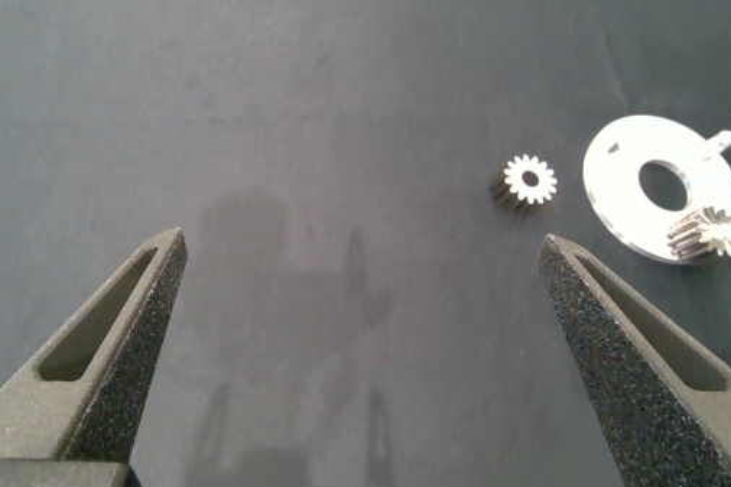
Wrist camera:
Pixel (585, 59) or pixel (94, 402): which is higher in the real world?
pixel (94, 402)
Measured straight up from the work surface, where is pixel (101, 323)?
233 mm
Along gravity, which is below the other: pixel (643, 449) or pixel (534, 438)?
pixel (534, 438)
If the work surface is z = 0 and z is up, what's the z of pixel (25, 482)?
255 mm
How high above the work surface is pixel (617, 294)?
237 mm
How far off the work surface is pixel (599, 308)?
239 mm
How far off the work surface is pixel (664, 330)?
246 mm
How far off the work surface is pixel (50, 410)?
248 mm
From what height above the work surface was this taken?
326 mm
